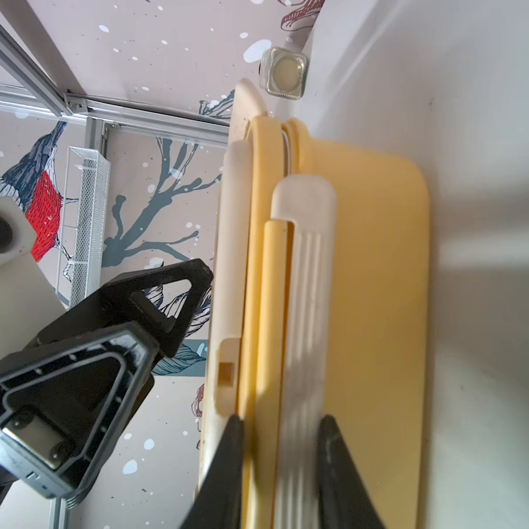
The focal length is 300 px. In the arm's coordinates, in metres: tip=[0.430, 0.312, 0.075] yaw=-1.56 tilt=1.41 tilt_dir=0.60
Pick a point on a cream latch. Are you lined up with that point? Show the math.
Cream latch: at (304, 321)
Going straight down, the gripper lands at: (448, 433)
Error right in the image ≈ 0.030 m, after correcting for the viewing angle (in raw pixels, the point is left of the landing spot)
Error up in the image ≈ 0.024 m
Image right, in the arm's axes = (cos(yaw), sin(yaw)) = (cos(-1.56), sin(-1.56)) = (0.011, -1.000)
Image up, in the arm's axes = (-sin(yaw), cos(yaw)) = (1.000, 0.011)
Move = error right * image right + error up * image up = 0.030 * (0.011, -1.000) + 0.024 * (1.000, 0.011) = (0.024, -0.030) m
Goal = tip + move = (0.430, 0.312) + (0.024, -0.030) = (0.454, 0.282) m
Distance to move = sqrt(0.024^2 + (-0.030)^2) = 0.038 m
Lined up (within 0.02 m)? 0.038 >= 0.02, so no
